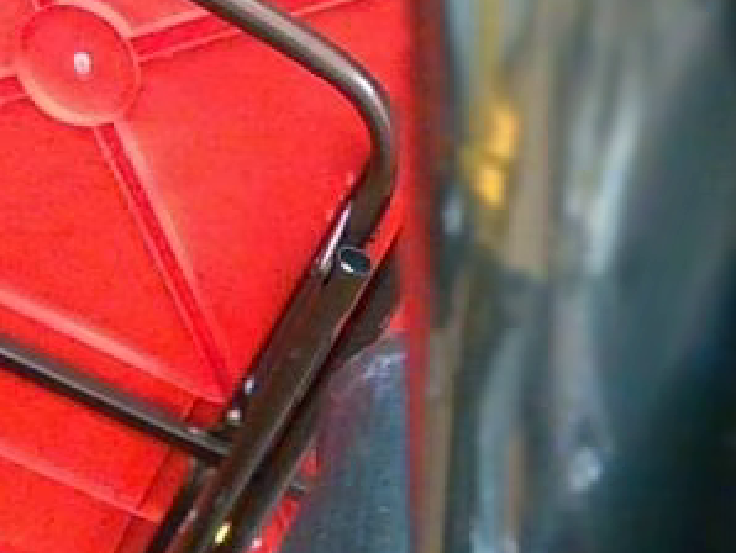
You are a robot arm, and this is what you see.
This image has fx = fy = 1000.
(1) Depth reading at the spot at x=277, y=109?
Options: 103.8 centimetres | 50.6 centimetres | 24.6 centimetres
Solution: 50.6 centimetres
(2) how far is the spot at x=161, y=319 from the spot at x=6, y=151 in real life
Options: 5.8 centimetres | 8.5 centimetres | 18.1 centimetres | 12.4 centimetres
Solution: 12.4 centimetres
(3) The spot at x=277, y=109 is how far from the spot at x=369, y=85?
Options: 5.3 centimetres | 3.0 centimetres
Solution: 5.3 centimetres
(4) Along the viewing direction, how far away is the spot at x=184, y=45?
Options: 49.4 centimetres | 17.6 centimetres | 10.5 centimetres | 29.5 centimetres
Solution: 49.4 centimetres
